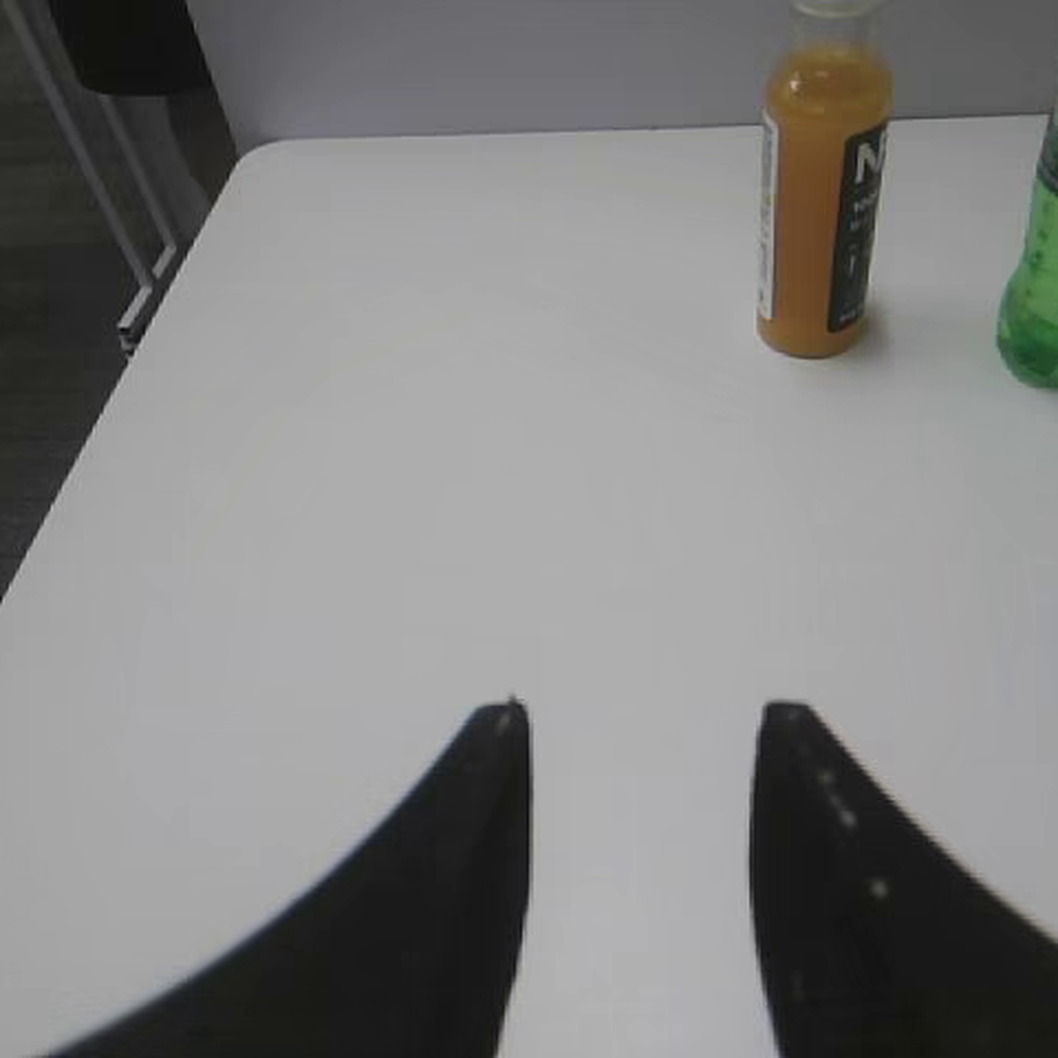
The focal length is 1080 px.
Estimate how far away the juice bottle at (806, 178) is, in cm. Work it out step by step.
Actual size ≈ 4.9 cm
Opposite edges: (761, 177), (883, 180)
Size in the image = sqrt((883 - 761)^2 + (180 - 177)^2) = 122 px
Depth = focal length * actual size / size in the image = 1080 * 4.9 / 122 = 43.4 cm
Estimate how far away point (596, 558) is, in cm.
42.6
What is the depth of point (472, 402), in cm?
48.9
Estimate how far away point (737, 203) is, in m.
0.591
